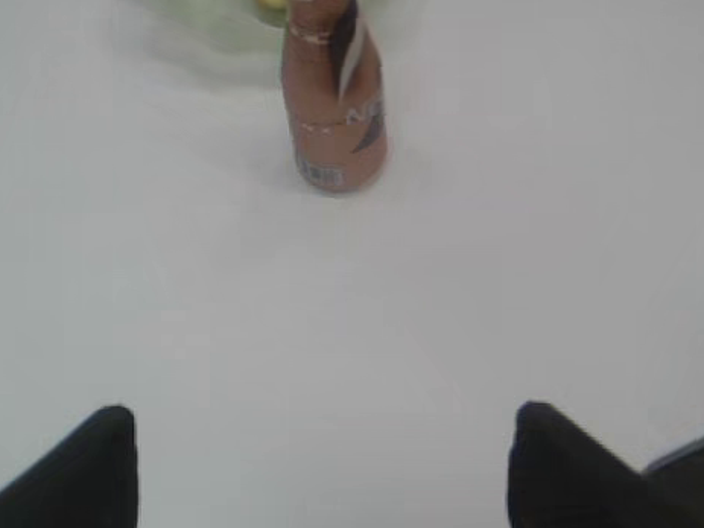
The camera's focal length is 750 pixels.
The distance between the lens and point column 396, row 419 is 378 mm.
Measured from the camera, point column 642, row 303 is 414 mm away.
Between point column 75, row 5 and point column 257, row 410, the nearer to the camera turns out to be point column 257, row 410.
The real-world distance between point column 642, row 303 and point column 257, row 410 is approximately 213 mm.
From where the picture was taken, point column 125, row 324 is about 419 mm away.
The Euclidean distance from point column 595, row 227 to point column 75, row 5 measures 451 mm.
